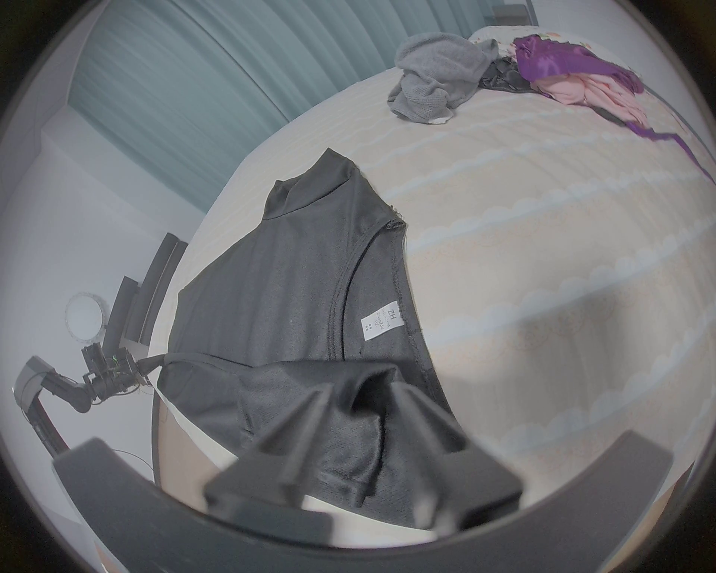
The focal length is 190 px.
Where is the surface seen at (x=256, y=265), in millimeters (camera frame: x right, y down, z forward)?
(-147, -31, 264)

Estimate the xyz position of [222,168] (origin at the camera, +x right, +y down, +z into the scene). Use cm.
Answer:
(-131.9, -115.9, 147.2)

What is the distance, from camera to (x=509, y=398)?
8.4cm

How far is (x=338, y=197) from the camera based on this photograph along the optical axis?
0.236 m

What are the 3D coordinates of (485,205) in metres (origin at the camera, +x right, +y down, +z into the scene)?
(0.110, -0.069, 0.139)

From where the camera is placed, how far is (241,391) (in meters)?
0.186

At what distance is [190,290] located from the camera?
412mm

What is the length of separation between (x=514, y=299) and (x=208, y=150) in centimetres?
226.0

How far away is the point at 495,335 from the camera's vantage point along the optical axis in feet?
0.339

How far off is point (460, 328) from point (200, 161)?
2.382 metres

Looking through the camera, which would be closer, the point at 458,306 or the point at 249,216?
the point at 458,306

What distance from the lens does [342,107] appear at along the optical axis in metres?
0.497

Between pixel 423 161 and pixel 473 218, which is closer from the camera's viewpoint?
pixel 473 218

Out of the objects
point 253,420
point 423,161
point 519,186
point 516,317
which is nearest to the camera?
point 516,317

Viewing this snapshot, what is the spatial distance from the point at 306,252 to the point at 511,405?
0.226 metres

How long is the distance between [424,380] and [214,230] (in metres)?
0.695

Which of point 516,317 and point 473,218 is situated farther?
point 473,218

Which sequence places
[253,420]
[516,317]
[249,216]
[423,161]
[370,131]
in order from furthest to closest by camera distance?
1. [249,216]
2. [370,131]
3. [423,161]
4. [253,420]
5. [516,317]

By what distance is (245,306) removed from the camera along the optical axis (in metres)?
0.235

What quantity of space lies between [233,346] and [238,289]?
0.301 feet

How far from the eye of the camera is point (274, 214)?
0.966 ft

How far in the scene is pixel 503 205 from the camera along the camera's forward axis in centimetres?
13.1

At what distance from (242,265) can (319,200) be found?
6.55 inches
